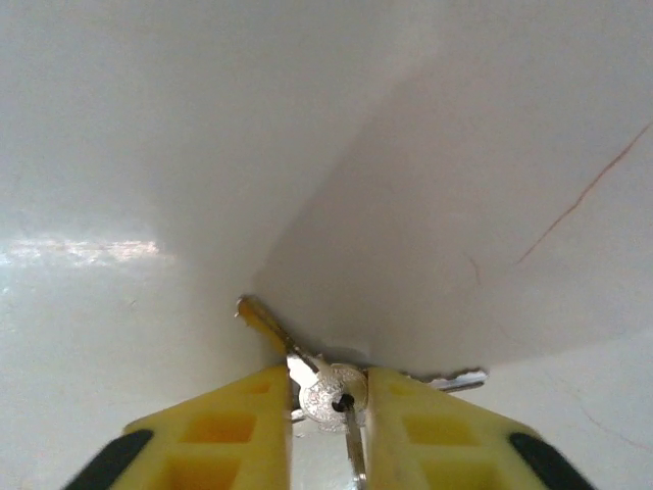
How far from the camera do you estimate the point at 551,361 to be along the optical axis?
99 millimetres

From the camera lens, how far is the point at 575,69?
0.07m

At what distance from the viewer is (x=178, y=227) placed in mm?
72

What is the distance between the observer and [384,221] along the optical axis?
0.07 meters

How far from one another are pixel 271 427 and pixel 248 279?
0.090 ft

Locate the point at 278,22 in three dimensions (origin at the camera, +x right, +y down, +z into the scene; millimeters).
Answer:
(-7, -32, 58)

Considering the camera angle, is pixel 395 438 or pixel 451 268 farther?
pixel 451 268

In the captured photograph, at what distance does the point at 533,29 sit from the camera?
0.203ft

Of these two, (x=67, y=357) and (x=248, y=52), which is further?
(x=67, y=357)

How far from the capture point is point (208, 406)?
0.07 m

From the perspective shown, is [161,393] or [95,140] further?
[161,393]

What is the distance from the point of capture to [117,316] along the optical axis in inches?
3.15

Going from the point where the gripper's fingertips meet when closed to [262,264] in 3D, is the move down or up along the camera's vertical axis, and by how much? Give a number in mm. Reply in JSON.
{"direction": "up", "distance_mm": 30}

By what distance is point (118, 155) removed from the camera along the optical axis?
6.5cm

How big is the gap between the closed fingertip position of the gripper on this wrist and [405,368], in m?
0.02

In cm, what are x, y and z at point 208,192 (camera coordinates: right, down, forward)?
(-2.0, -0.9, 6.9)

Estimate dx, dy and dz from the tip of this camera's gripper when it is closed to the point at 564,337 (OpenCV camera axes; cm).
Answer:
(5.6, -1.2, 0.1)

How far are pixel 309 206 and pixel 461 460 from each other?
4.7 centimetres

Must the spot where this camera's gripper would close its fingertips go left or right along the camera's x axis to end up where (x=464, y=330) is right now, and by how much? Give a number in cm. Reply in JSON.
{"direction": "right", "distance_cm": 3.1}

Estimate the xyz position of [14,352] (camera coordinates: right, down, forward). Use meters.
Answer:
(-0.064, 0.022, 0.082)

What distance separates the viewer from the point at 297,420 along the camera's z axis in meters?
0.09

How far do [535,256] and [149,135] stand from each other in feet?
0.25

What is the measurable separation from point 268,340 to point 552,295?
2.49 inches
